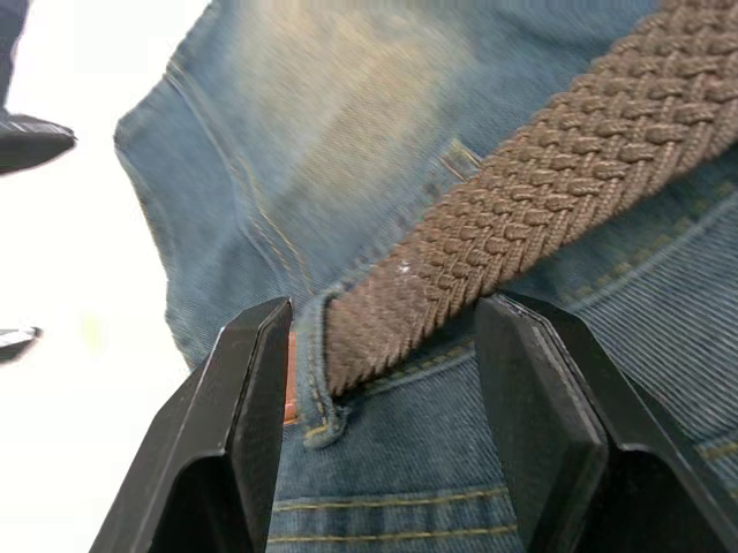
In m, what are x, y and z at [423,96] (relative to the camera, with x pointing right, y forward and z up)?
(0.016, 0.133, 0.052)

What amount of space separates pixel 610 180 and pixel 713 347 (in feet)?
0.114

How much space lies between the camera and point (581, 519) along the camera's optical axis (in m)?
0.058

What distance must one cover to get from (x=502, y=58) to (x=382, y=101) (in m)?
0.041

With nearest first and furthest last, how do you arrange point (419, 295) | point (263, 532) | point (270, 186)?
point (263, 532) < point (419, 295) < point (270, 186)

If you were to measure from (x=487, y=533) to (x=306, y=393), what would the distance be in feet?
0.176

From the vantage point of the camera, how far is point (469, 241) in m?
0.094

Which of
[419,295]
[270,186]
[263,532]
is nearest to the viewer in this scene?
[263,532]

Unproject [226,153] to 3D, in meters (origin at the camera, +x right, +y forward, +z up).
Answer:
(-0.063, 0.199, 0.053)

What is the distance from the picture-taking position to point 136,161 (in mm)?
236

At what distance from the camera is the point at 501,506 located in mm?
84

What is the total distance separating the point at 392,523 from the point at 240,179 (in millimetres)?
142

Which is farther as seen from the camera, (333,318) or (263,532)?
(333,318)

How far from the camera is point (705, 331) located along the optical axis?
8.0 centimetres

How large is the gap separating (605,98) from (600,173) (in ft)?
0.056

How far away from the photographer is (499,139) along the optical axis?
112 millimetres

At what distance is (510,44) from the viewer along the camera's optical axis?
0.375ft

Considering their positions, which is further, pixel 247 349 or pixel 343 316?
pixel 343 316

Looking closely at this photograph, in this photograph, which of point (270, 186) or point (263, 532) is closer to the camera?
point (263, 532)

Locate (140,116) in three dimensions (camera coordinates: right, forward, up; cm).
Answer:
(-12.3, 24.0, 8.4)

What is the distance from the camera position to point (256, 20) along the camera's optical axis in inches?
7.81

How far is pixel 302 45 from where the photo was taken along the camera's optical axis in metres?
0.178

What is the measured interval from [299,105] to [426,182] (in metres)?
0.075
